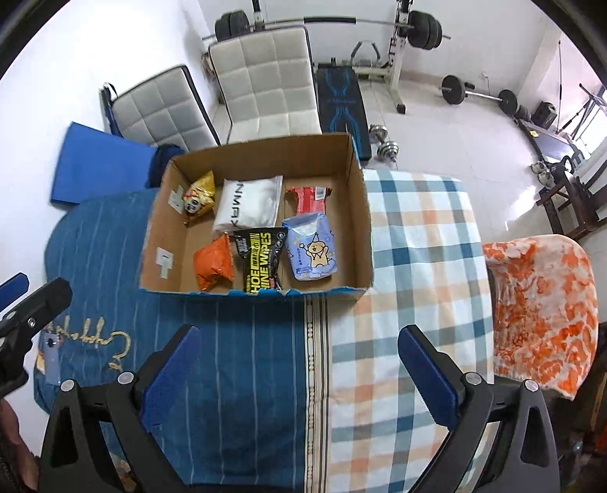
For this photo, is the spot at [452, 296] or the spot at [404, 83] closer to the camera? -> The spot at [452, 296].
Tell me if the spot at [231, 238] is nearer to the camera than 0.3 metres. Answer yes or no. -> No.
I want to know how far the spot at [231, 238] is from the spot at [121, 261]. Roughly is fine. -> 0.3 metres.
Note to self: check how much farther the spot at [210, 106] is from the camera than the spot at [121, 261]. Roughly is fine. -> 1.2 metres.
